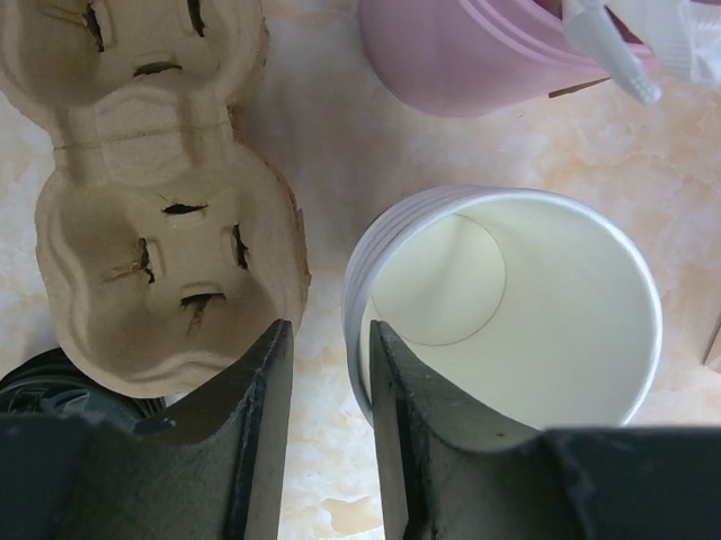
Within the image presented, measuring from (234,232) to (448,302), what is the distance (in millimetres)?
106

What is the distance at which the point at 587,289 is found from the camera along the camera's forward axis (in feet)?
0.535

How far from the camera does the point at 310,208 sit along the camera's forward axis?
0.877 feet

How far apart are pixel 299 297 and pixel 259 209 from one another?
0.130ft

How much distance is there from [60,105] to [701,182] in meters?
0.324

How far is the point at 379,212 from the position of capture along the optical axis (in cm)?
27.1

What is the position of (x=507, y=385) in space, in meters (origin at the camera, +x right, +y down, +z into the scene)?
(0.055, 0.044, 0.187)

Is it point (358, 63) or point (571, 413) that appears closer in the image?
point (571, 413)

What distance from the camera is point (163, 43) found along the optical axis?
0.213 metres

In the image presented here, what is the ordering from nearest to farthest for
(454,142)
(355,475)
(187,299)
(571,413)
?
(571,413) < (187,299) < (454,142) < (355,475)

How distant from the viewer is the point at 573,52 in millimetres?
123

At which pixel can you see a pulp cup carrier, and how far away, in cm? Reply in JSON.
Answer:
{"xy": [160, 224], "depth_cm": 23.0}

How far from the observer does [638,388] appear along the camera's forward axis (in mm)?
142

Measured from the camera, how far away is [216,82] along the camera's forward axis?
0.614 feet

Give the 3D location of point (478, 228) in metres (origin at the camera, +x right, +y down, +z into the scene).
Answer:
(0.051, -0.018, 0.216)

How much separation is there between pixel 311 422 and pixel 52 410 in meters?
0.144

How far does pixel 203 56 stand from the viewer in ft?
0.702
